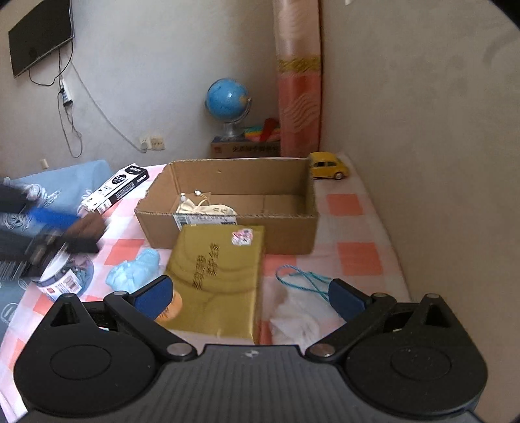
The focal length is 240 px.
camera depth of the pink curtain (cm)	60
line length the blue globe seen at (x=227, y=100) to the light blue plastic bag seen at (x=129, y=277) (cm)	94
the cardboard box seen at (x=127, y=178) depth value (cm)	46
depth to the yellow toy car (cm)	42
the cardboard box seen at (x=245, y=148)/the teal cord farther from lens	cardboard box
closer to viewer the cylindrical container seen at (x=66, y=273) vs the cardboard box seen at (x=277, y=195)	cylindrical container
